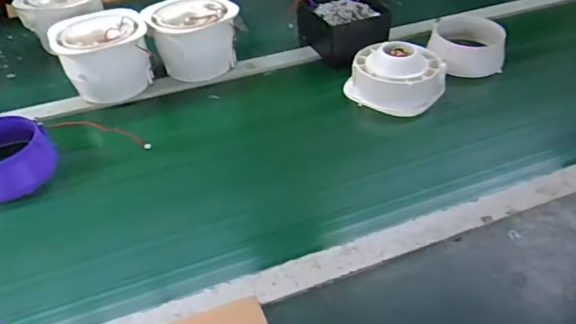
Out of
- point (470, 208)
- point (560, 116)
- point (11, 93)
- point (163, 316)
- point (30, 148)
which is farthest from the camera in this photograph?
point (11, 93)

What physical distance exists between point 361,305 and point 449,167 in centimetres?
25.6

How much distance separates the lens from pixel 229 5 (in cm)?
78.9

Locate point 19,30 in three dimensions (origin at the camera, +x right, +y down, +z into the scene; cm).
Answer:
(-54.3, -26.5, 96.9)

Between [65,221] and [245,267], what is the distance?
0.826 ft

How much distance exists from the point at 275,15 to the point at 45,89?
477 millimetres

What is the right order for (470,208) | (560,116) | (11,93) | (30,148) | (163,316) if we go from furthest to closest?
(11,93), (560,116), (30,148), (470,208), (163,316)

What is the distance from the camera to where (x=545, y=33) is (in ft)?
3.107

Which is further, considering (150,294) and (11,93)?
(11,93)

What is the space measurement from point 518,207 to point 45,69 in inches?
30.84

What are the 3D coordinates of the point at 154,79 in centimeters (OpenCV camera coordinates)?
(-22.0, -13.5, 79.0)

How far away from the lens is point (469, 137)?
67.9 centimetres

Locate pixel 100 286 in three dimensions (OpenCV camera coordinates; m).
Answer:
(-0.202, 0.134, 0.515)

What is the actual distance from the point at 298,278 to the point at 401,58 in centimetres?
39.0

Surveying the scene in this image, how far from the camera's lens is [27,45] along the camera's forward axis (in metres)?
0.910

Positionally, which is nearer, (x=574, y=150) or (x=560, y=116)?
(x=574, y=150)

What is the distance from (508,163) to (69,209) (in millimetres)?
568

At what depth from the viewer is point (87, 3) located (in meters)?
0.841

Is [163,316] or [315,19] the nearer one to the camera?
[163,316]

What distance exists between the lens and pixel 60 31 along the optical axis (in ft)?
2.393

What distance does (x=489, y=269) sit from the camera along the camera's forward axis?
48.6 centimetres

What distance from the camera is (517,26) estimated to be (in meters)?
0.970

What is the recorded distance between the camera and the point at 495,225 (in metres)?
0.526
